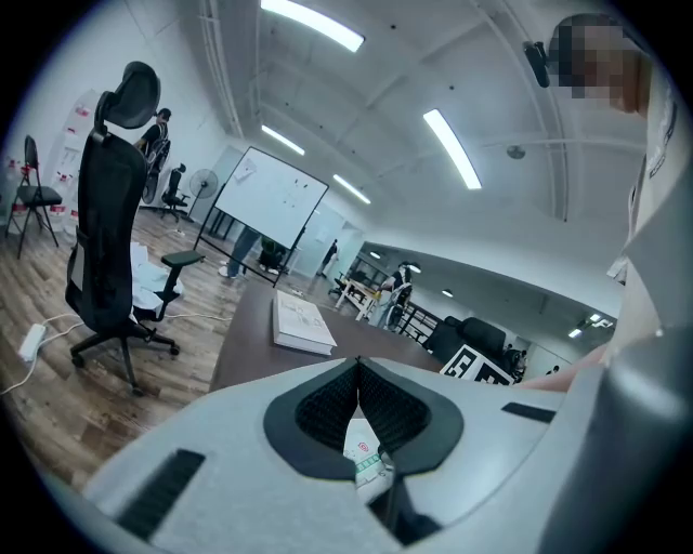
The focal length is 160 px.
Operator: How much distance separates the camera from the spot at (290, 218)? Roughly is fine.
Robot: Approx. 177 cm
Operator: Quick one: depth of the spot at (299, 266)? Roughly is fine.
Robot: Approx. 496 cm
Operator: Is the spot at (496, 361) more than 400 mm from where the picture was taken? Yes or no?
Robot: Yes
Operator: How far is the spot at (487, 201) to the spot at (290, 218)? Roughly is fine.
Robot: Approx. 372 cm
